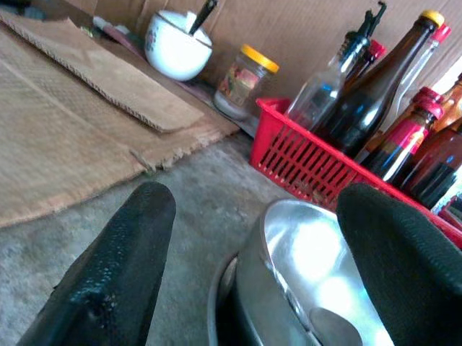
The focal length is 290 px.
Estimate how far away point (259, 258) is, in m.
0.126
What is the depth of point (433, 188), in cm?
34.4
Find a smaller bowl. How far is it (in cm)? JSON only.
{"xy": [178, 54], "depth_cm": 48.8}
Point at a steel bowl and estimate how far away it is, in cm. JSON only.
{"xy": [296, 269], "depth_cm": 18.2}
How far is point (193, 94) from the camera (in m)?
0.508
